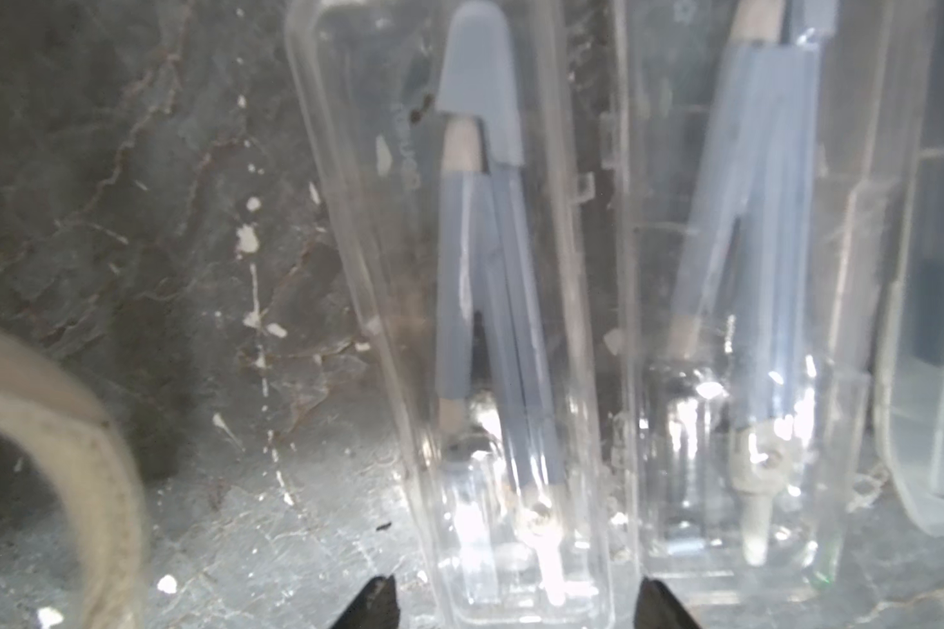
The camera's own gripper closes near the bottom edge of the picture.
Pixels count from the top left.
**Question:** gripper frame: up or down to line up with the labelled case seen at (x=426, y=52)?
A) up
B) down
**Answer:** A

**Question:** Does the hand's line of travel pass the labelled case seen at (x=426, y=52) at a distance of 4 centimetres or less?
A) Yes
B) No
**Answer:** B

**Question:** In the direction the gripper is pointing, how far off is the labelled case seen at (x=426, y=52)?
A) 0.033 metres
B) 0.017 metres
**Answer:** A

